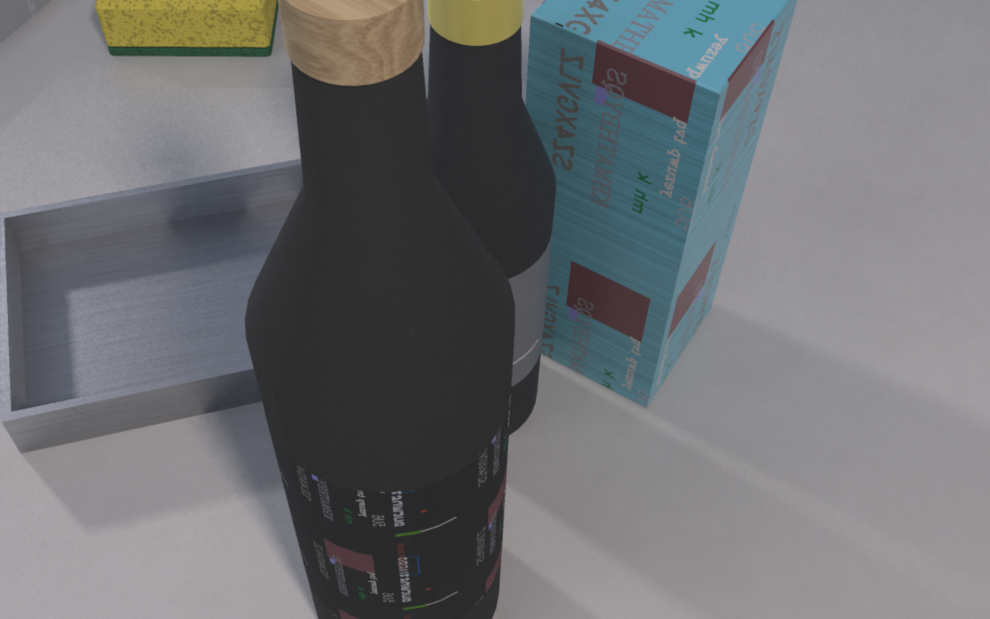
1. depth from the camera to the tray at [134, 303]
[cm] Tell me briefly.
The tray at [134, 303] is at a depth of 55.7 centimetres.
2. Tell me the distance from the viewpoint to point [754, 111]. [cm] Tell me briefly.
From the lens, point [754, 111] is about 44.0 centimetres away.
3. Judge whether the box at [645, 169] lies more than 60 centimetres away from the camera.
No.
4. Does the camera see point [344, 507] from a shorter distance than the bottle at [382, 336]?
No.
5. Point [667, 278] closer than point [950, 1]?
Yes.
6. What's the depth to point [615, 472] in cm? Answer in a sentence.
From the viewpoint of this photo, point [615, 472] is 51.1 centimetres away.
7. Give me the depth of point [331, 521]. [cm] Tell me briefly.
The camera is separated from point [331, 521] by 35.7 centimetres.
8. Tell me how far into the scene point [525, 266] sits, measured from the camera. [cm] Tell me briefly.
From the lens, point [525, 266] is about 42.8 centimetres away.
